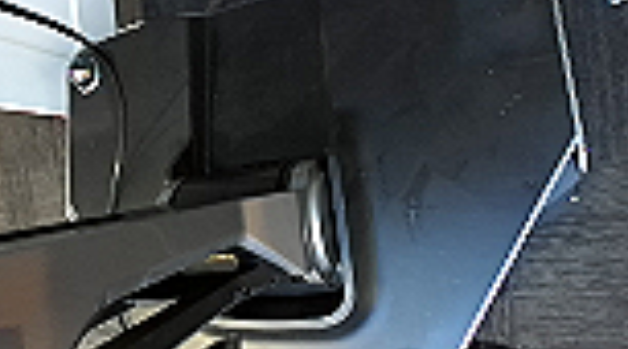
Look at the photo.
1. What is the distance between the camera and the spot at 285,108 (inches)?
18.2 in.
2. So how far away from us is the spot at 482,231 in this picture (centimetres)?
35.8 cm.
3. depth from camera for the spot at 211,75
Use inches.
19.9 in.
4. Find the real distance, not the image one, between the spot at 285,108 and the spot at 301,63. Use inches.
2.5 in.
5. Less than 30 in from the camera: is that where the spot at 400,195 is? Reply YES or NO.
YES.
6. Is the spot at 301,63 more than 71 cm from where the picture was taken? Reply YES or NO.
NO.
